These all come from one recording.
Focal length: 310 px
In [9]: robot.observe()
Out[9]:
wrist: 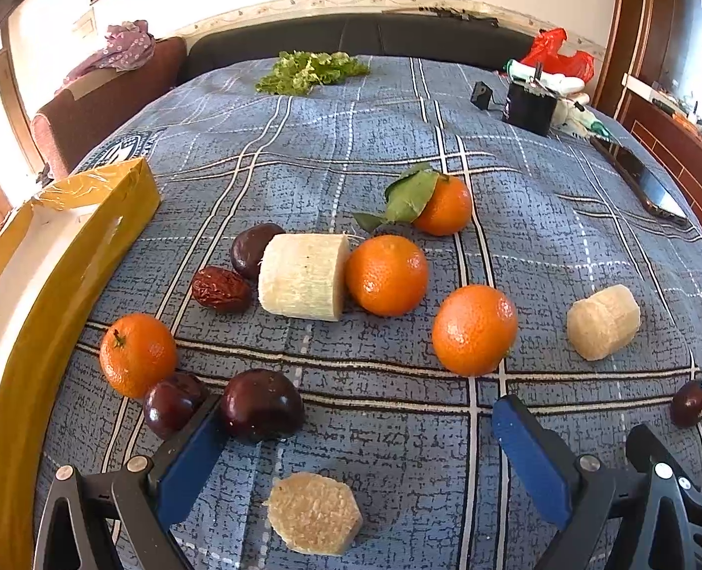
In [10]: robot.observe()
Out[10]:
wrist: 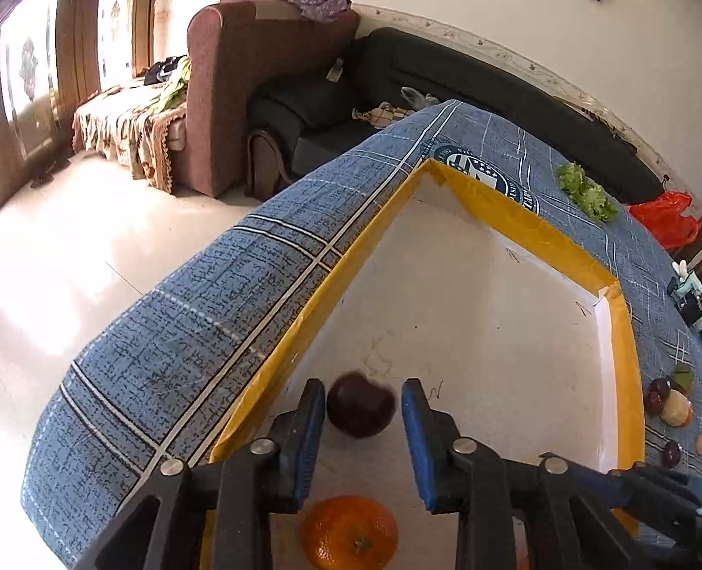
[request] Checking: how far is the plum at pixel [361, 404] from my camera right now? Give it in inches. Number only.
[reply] 4.8
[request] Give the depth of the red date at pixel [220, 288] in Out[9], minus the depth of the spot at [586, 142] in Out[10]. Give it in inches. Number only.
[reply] -35.6
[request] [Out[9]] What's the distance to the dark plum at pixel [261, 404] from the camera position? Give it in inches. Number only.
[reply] 3.6
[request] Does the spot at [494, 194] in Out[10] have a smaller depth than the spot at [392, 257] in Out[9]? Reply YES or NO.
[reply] NO
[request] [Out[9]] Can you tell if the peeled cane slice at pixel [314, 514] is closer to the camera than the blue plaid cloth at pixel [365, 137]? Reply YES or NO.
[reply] YES
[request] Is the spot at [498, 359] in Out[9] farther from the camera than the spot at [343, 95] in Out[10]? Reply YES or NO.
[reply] NO
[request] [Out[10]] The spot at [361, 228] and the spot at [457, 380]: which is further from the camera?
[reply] spot at [361, 228]
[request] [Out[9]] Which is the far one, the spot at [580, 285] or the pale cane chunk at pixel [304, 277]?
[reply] spot at [580, 285]
